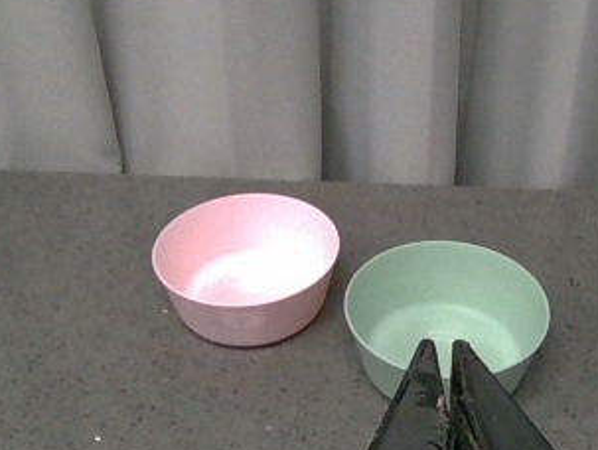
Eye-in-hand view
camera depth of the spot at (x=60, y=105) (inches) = 25.6
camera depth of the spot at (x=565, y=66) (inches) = 23.7
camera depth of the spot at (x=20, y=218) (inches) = 25.1
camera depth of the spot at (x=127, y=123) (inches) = 26.6
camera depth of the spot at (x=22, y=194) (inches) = 26.2
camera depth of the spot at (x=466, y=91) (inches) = 25.3
